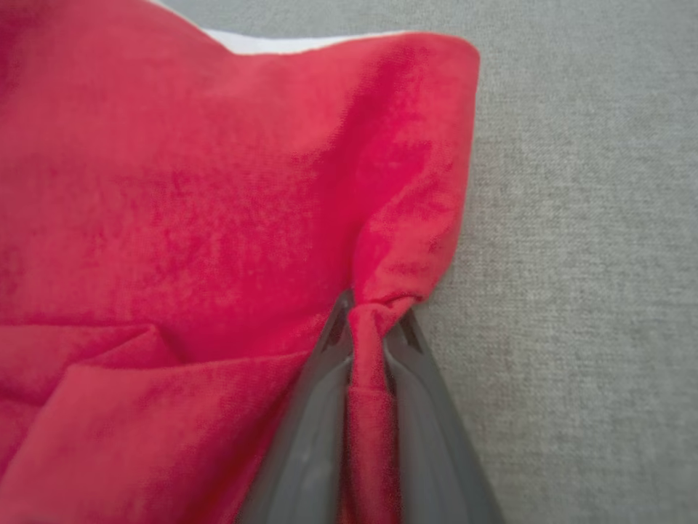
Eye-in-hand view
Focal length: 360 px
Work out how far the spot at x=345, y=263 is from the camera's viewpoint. around 10.7 cm
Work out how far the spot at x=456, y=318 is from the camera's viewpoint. around 9.3 cm
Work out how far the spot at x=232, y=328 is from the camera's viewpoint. around 9.9 cm
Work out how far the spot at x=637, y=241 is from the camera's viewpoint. around 9.0 cm
